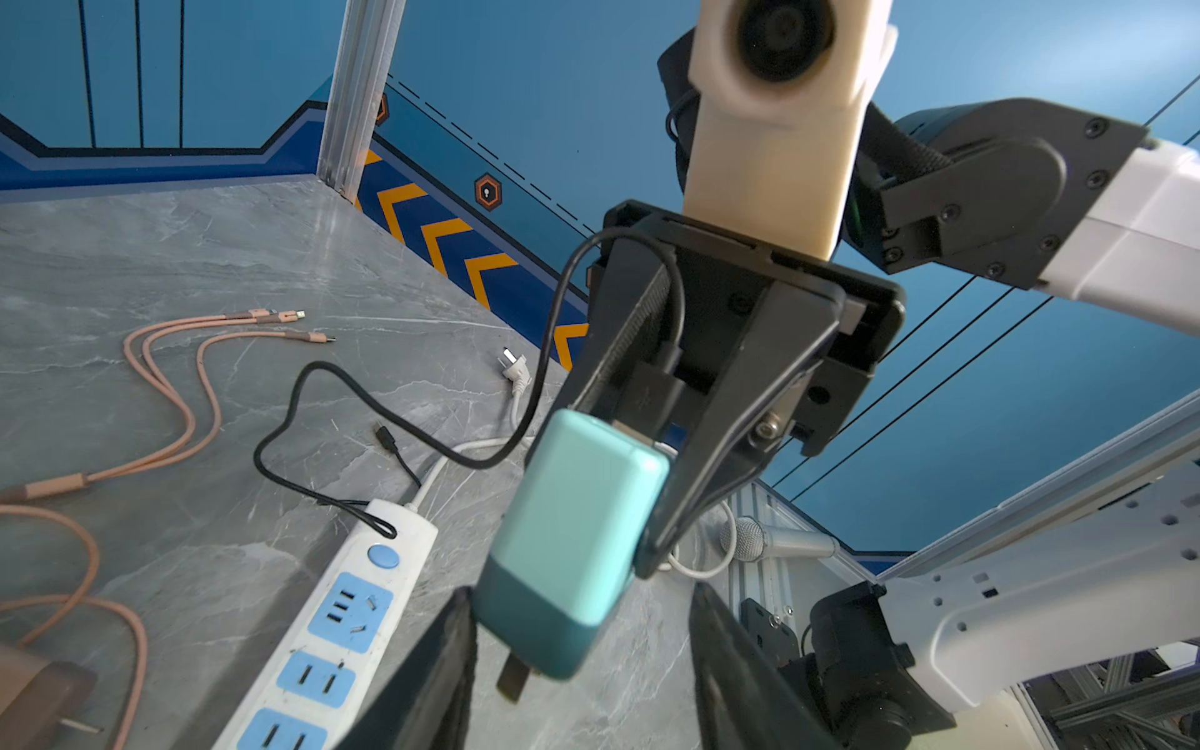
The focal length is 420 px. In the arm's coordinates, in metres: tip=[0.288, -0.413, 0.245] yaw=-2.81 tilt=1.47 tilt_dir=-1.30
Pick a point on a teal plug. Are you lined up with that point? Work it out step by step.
Teal plug: pixel (567, 539)
Going straight down, the gripper lands at: (588, 605)
Error right in the picture ≈ -0.015 m
Error up in the picture ≈ 0.001 m
Picture right, in the arm's axes = (cos(yaw), sin(yaw)) = (cos(-2.81), sin(-2.81)) = (-0.946, -0.326)
Picture up, in the arm's axes = (-sin(yaw), cos(yaw)) = (0.326, -0.946)
Move = error right · picture right + error up · picture up = -0.015 · (-0.946, -0.326) + 0.001 · (0.326, -0.946) = (0.015, 0.004) m
New position = tip + move = (0.288, -0.413) + (0.015, 0.004) = (0.303, -0.409) m
Distance to move = √(0.015² + 0.004²) = 0.016 m
Lined up (within 0.02 m)? 0.016 < 0.02, so yes
